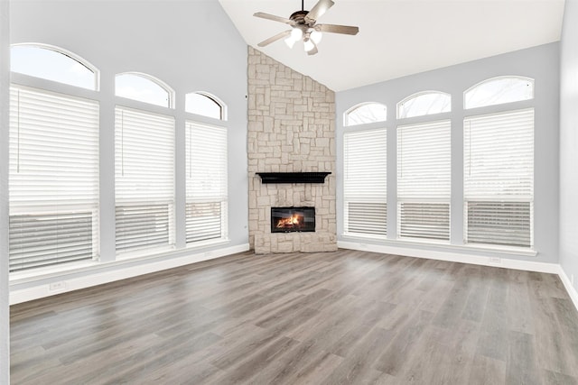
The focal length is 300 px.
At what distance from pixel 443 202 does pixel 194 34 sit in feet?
17.3

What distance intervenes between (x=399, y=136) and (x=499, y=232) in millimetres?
2344

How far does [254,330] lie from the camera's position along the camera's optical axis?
108 inches

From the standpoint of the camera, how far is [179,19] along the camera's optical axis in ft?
16.4

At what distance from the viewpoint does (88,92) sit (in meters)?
3.95

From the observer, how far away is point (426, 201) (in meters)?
5.56

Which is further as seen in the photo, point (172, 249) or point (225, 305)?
point (172, 249)

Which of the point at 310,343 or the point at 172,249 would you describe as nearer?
the point at 310,343

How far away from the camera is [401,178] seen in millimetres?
5828

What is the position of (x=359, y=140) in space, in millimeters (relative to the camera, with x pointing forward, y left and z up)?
(6340, -1486, 1098)

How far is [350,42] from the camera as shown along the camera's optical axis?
5.29 m

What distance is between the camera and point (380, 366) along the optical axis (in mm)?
2201

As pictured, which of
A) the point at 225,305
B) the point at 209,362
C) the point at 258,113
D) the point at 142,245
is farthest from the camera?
the point at 258,113

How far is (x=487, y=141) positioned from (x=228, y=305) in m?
4.72

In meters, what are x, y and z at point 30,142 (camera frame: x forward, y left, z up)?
(3.49, 2.98, 0.58)

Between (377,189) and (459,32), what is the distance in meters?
2.94

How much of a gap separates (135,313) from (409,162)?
5012mm

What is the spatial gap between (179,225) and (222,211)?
1.00m

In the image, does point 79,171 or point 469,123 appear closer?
point 79,171

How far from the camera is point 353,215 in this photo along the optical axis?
6.47 meters

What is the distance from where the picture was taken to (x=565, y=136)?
12.6 feet

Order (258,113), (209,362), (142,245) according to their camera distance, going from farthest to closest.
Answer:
(258,113)
(142,245)
(209,362)

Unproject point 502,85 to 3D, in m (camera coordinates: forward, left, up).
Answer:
(4.93, -3.48, 1.75)
